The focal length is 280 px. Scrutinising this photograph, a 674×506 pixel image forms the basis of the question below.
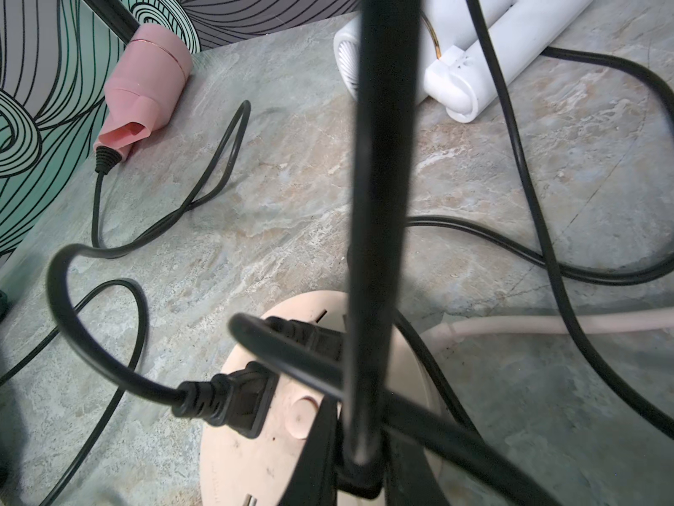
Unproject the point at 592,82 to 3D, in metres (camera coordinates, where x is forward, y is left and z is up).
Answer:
(0.163, -0.158, 0.098)

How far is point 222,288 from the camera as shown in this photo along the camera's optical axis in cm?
21.8

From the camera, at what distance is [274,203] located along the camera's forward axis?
0.235 m

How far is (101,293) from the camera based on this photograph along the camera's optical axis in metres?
0.278

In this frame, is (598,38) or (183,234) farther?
(183,234)

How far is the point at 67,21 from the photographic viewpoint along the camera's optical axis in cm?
46.9

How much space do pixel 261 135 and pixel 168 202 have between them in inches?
4.49

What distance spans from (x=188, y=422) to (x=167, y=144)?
1.002 ft

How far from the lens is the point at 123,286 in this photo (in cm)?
26.9

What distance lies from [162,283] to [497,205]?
10.15 inches

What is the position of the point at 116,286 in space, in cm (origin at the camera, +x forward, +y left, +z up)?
(27.3, 19.8, -2.8)

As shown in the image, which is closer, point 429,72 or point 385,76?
point 385,76

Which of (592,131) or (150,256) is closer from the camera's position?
(592,131)

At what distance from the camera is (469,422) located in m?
0.120

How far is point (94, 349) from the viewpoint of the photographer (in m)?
0.094

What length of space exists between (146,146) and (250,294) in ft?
0.982

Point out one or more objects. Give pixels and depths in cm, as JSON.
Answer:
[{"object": "pink blow dryer", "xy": [147, 87], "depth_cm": 34.3}]

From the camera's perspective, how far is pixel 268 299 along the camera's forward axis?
0.196 metres
